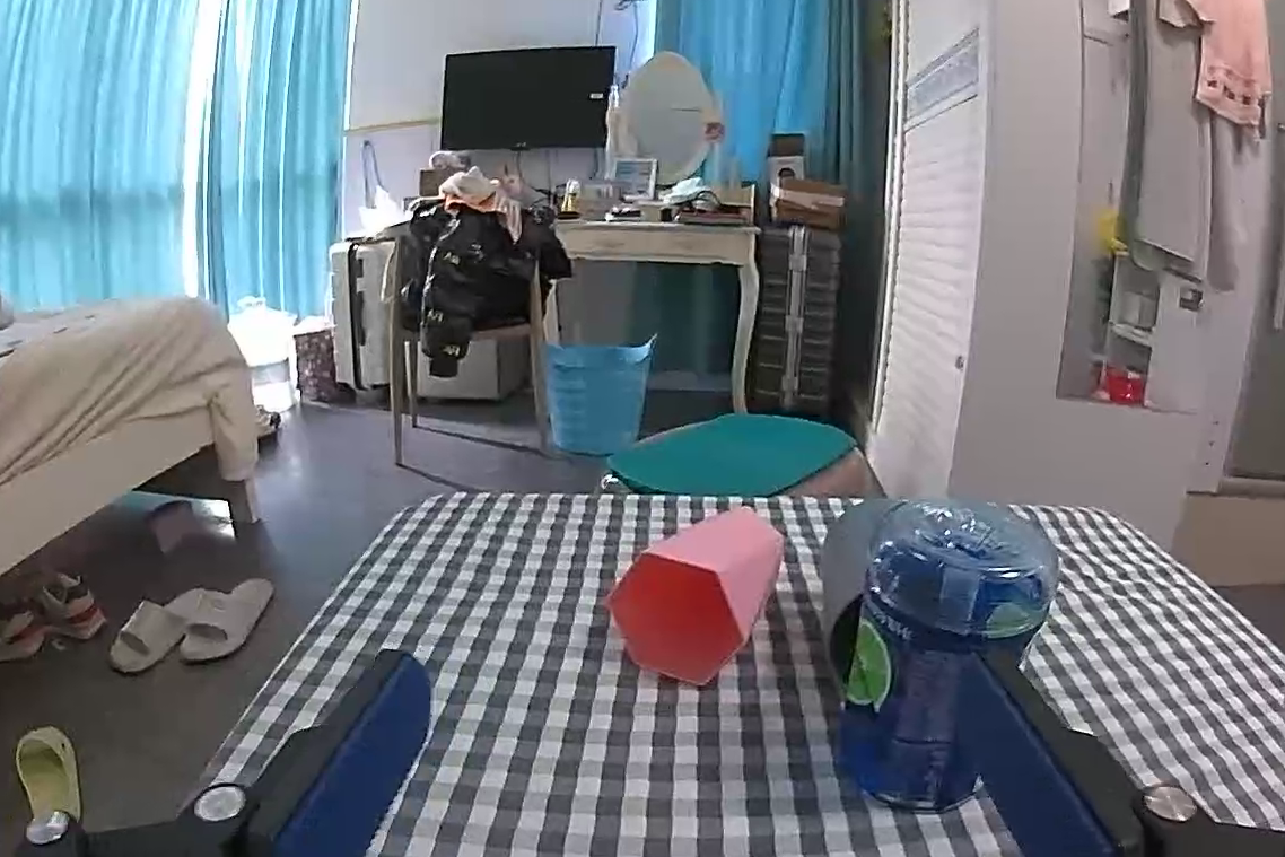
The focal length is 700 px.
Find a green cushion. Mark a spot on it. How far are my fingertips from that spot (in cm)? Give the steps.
Where the fingertips would meet: pixel (691, 649), depth ≈ 13.1 cm
Green cushion: pixel (746, 455), depth ≈ 77.1 cm
Forward = object depth − fingertip depth = 77.1 − 13.1 = 64.0 cm
Right of the fingertips ≈ 6.0 cm
Down from the fingertips ≈ -4.9 cm
Distance = √(forward² + right² + down²) = √(64.0² + 6.0² + (-4.9)²) = 64.5 cm
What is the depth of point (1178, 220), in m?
1.048
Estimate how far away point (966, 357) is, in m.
1.249
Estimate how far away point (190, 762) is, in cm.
77.8
